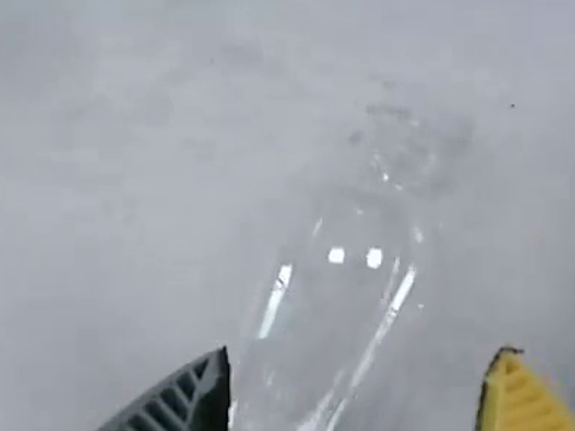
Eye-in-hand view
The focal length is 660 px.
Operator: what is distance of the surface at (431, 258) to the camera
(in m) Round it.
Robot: 0.16
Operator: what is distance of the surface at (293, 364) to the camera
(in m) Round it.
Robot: 0.17
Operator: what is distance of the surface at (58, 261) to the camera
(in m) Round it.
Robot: 0.17
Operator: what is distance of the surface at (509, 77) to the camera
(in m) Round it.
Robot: 0.14
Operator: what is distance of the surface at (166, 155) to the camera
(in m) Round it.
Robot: 0.16
